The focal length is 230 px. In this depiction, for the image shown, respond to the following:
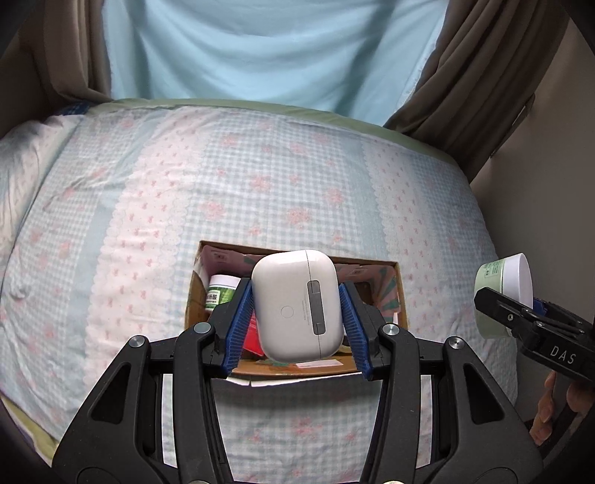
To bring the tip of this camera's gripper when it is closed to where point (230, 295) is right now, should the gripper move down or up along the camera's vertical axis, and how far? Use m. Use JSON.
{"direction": "down", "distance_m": 0.058}

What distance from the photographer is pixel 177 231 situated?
0.395 metres

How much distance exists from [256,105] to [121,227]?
51.3 centimetres

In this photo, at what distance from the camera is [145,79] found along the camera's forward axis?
0.675 meters

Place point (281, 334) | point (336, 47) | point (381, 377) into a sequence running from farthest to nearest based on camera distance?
1. point (336, 47)
2. point (281, 334)
3. point (381, 377)

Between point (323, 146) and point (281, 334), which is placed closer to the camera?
point (281, 334)

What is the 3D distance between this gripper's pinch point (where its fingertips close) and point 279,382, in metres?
0.191

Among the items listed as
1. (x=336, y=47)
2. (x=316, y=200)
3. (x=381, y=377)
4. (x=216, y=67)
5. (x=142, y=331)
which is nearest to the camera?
(x=381, y=377)

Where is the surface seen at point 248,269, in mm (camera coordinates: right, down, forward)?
(-78, 66, 356)

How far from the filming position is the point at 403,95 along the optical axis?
2.626ft

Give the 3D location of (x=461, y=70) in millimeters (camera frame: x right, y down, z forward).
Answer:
(529, -510, 460)

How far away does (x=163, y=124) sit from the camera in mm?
516

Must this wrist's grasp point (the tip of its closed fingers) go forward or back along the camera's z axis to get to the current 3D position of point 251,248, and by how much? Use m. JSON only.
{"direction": "forward", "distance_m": 0.182}

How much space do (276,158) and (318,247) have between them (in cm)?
24.4

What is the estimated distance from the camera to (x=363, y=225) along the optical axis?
1.617 feet

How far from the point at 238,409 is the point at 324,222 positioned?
0.391 meters

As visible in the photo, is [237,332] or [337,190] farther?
[337,190]

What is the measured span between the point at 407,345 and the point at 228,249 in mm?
281

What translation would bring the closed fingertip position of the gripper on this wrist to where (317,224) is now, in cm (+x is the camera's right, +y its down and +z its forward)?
(4.2, -4.2, 33.7)

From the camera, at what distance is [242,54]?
2.157 feet

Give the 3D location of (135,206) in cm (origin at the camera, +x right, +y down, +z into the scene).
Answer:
(-34.1, -4.6, 39.6)

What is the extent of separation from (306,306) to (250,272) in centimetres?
28.0

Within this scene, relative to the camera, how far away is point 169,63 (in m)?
0.635

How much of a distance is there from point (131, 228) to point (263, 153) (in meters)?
0.350

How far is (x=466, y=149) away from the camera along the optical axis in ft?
2.543

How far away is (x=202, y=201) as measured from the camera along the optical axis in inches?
17.17

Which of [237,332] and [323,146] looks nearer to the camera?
[237,332]
